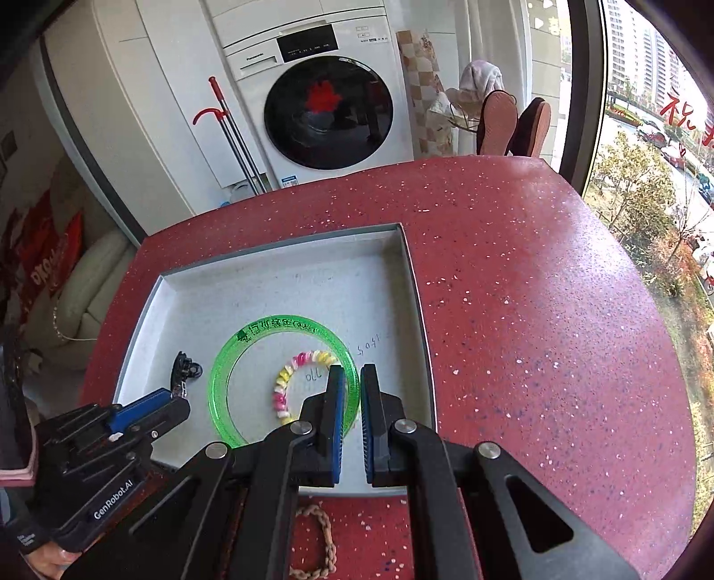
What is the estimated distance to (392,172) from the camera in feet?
1.165

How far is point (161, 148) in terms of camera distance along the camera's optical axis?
64.9cm

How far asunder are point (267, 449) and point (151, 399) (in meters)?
0.155

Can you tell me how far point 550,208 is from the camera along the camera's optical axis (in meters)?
0.258

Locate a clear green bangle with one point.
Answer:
(250, 357)

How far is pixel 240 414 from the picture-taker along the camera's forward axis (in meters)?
0.195

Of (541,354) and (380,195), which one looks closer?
(541,354)

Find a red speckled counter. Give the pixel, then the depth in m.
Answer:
(536,312), 0.194 m

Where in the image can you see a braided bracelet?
(324, 536)

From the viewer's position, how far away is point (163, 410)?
0.144m

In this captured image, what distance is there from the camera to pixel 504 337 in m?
0.190

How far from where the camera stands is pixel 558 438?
5.29 inches

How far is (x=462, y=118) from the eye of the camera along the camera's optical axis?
64.3cm

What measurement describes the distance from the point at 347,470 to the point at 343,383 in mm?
92

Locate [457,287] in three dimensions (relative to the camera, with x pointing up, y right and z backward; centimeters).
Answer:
(1.4, 9.3, -22.5)

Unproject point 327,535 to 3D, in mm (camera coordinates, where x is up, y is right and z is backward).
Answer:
(-149, -14, -131)

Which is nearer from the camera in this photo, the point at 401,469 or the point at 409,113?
the point at 401,469

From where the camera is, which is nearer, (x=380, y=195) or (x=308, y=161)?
(x=380, y=195)

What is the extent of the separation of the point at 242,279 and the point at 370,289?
14.2 centimetres

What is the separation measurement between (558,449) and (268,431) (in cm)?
21.3
